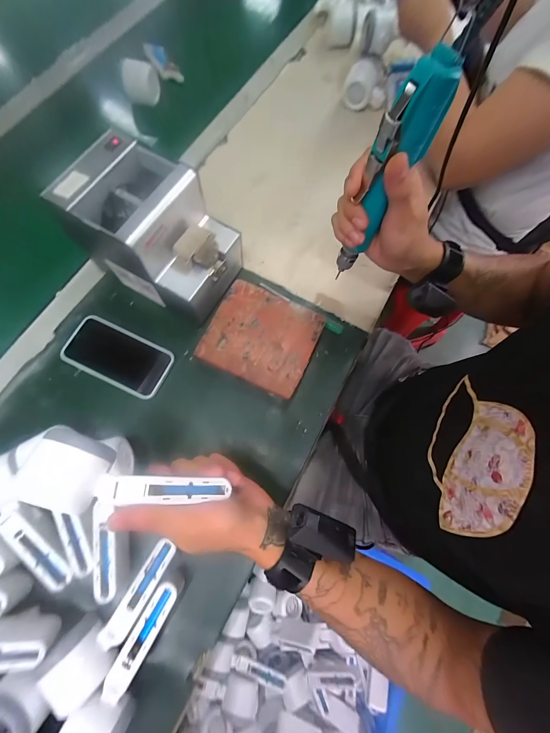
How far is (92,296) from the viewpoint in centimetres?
42.3

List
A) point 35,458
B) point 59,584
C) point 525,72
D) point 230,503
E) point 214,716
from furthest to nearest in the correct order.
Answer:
point 214,716 > point 525,72 > point 59,584 > point 230,503 > point 35,458

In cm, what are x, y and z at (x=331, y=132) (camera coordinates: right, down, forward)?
(12.4, -51.1, 62.2)

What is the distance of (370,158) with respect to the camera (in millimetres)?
251

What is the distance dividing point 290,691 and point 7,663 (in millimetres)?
521

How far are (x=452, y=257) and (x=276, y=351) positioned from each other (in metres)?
0.238

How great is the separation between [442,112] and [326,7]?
0.708 m

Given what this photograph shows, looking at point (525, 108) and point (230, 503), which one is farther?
point (525, 108)

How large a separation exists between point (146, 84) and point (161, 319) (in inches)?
19.14

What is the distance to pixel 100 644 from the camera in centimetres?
29.2

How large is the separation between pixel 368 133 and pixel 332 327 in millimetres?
506

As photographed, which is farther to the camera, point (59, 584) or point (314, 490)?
point (314, 490)

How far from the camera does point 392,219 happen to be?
0.273 metres

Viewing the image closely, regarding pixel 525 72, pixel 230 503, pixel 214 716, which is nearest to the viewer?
pixel 230 503

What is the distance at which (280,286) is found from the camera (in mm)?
452

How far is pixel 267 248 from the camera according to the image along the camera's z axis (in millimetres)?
471

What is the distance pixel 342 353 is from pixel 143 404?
294mm

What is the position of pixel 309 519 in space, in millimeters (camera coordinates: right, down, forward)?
(31, 135, 251)

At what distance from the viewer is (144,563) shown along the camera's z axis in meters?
0.312

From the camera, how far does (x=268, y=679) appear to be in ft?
1.718

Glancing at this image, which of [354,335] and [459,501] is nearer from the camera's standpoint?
[459,501]

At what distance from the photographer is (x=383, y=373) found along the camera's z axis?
567 mm

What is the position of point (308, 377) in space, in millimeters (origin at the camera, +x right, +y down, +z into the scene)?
(49, 17, 421)
